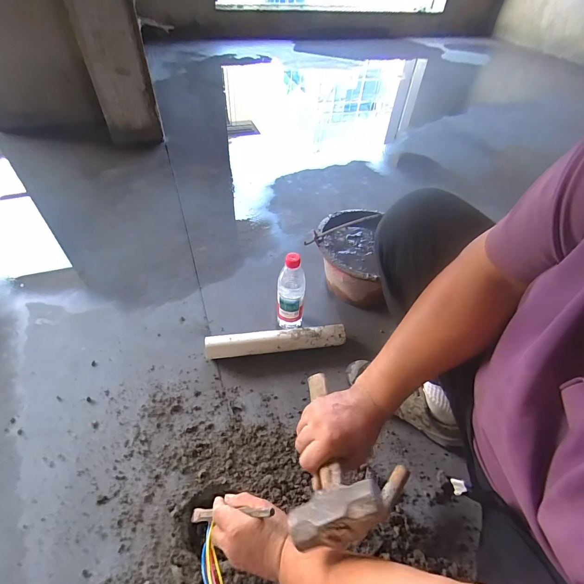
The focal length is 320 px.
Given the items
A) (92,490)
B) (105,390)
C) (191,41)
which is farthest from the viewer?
(191,41)

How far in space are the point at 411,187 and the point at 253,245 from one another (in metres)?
0.77

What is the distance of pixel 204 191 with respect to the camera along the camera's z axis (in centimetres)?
120.9

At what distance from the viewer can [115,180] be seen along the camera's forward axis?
3.945 ft

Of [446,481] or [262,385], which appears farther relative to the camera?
[262,385]

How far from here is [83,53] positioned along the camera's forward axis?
1.10 m

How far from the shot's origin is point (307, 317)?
88.4 centimetres

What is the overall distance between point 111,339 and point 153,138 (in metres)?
1.10

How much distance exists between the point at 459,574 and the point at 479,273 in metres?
0.51

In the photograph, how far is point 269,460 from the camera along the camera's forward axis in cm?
61.2

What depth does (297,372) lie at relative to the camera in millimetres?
748

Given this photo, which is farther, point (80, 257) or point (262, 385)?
point (80, 257)

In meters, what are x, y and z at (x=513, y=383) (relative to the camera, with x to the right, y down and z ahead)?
(0.180, 0.074, 0.263)

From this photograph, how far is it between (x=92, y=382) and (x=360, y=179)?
118.9 centimetres

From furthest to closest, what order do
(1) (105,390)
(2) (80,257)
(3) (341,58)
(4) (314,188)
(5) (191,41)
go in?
(3) (341,58), (5) (191,41), (4) (314,188), (2) (80,257), (1) (105,390)

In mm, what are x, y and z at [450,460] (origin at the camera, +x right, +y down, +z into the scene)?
(310, 329, 633)

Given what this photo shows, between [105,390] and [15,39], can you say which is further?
[15,39]

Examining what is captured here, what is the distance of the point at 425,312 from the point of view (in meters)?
0.39

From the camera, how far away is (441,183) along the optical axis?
141.2 cm

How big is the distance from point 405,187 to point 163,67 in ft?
5.72

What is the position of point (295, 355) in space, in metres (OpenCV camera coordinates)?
(0.009, 0.151, 0.772)

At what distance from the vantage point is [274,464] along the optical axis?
60.8 cm

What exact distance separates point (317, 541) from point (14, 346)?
0.81 m
